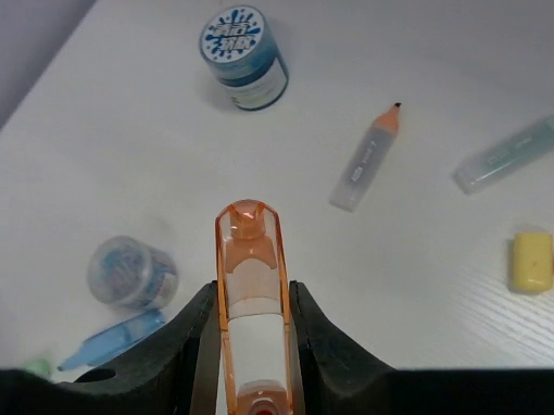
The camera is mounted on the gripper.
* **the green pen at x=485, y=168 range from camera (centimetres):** 32.7
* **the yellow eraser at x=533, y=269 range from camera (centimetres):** 28.9
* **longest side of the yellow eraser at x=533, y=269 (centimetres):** 4.1
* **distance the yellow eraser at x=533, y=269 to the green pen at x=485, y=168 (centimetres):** 8.5
